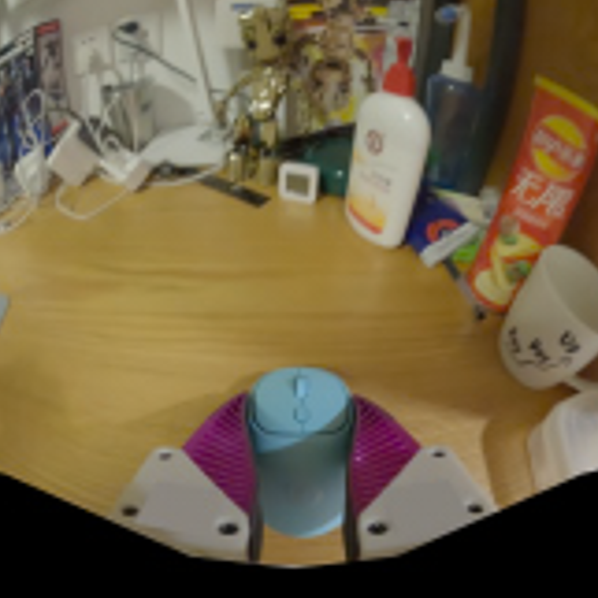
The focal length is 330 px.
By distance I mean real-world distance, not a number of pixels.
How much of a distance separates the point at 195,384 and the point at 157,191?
28.2cm

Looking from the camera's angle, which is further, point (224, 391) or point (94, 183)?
point (94, 183)

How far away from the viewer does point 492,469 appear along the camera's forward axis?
6.95 inches

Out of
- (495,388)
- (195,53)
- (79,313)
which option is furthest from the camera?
(195,53)

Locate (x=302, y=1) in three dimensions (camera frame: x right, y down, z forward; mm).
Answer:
(7, -390, 291)

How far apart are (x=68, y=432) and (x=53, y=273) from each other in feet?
0.626

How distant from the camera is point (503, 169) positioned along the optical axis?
0.322m

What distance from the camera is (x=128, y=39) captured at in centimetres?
33.3

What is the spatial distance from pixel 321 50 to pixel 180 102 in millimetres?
255

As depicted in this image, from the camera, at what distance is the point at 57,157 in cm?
34.1

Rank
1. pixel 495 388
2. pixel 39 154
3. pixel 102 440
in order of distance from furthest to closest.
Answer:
pixel 39 154, pixel 495 388, pixel 102 440

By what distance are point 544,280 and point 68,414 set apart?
361 millimetres

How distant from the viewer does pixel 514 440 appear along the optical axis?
0.189m

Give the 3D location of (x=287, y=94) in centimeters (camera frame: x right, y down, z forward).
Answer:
(-1.4, -26.9, 37.0)

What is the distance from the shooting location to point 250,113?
0.358 metres

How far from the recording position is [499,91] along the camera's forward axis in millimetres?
265

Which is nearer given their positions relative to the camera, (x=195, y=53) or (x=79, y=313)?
(x=79, y=313)

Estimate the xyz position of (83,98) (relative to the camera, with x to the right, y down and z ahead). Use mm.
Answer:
(-396, -357, 405)

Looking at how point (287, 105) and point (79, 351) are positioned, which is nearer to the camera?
point (79, 351)

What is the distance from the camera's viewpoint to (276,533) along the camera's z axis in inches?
6.15

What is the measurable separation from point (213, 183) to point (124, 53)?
12.28 inches

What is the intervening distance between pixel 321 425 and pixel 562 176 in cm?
22.8

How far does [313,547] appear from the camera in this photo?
0.150 meters
